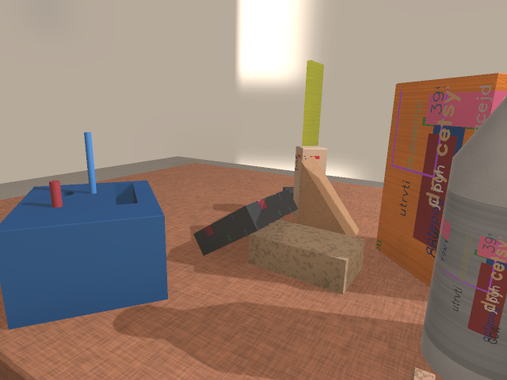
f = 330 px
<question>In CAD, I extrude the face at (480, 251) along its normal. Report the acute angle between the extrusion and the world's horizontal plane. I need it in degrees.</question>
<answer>0</answer>
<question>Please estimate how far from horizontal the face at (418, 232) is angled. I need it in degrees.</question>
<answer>90</answer>
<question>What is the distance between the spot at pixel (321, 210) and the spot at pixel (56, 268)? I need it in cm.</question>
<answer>26.4</answer>
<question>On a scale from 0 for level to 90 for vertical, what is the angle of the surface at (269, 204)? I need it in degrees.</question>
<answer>57</answer>
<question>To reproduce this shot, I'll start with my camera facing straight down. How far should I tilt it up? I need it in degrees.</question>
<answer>76</answer>
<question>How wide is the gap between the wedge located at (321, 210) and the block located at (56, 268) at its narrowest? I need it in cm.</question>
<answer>16.6</answer>
